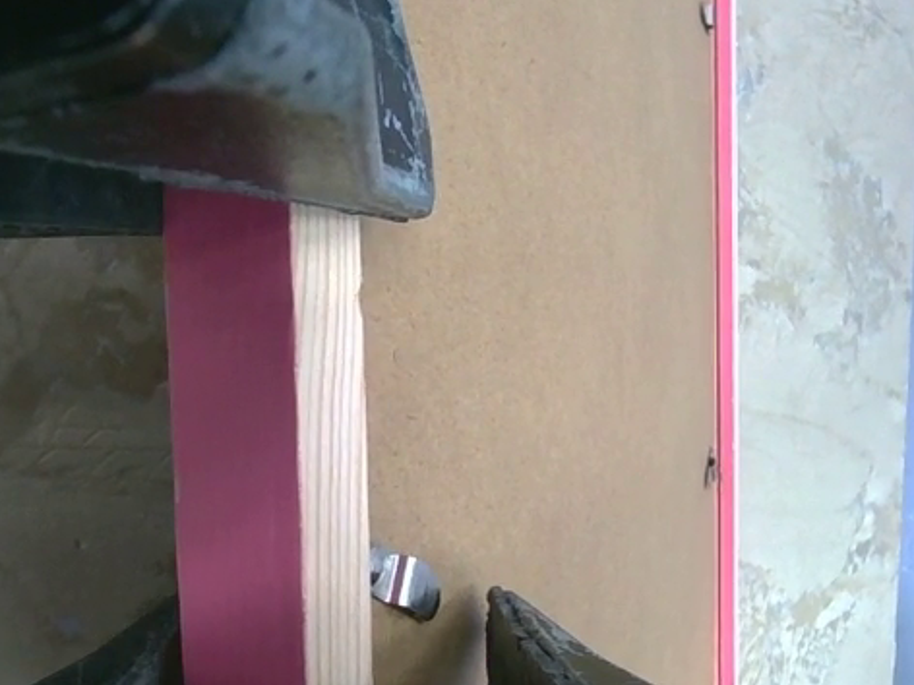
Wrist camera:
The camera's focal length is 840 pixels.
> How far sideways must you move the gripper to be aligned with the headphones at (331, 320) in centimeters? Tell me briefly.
The camera can't see the headphones from here.
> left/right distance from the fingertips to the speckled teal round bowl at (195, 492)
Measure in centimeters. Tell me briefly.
I can't answer that: there isn't a speckled teal round bowl in the photo.
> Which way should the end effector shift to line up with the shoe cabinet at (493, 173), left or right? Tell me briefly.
I don't see any shoe cabinet in this image.
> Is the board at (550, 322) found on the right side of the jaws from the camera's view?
Yep
